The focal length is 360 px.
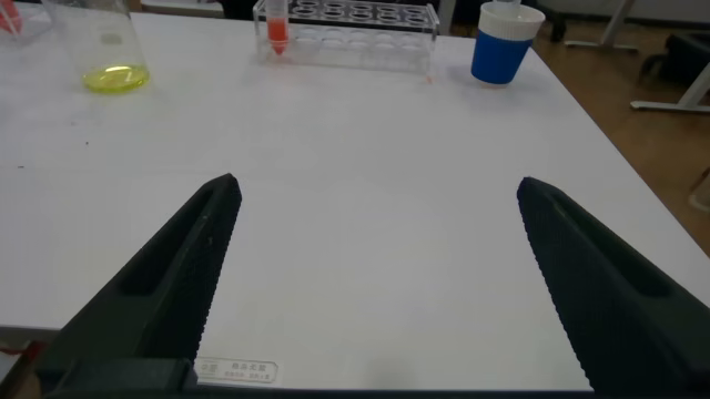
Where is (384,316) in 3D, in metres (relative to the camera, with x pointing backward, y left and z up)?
(-0.241, -0.022, -0.076)

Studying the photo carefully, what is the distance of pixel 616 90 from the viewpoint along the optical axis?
85.81 inches

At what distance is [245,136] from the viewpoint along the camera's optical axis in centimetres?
37.8

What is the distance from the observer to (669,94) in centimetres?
218.3

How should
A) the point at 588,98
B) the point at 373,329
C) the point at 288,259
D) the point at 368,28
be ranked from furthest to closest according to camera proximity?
the point at 588,98 > the point at 368,28 > the point at 288,259 > the point at 373,329

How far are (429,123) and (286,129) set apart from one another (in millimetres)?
165

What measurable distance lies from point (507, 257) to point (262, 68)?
1.313ft

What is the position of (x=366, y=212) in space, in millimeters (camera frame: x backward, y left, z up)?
(-310, -12, -8)

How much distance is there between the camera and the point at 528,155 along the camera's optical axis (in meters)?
0.386

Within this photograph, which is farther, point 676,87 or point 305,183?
point 676,87

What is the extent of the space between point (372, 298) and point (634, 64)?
123.70 inches

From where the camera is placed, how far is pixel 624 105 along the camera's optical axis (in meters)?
2.043

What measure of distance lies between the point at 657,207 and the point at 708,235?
143.7 cm

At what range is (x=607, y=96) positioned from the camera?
83.13 inches

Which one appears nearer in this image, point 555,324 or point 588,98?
point 555,324

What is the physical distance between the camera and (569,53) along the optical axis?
2.566m

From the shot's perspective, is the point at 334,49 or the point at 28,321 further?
the point at 334,49

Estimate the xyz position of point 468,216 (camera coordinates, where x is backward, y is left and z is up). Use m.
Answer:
(-0.314, -0.101, -0.012)

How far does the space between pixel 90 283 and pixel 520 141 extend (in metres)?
0.422

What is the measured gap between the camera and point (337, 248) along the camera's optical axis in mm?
279

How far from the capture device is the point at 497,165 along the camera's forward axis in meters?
0.370

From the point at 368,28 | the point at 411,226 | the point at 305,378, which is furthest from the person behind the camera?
the point at 368,28

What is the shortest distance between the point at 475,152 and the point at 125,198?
0.337 metres
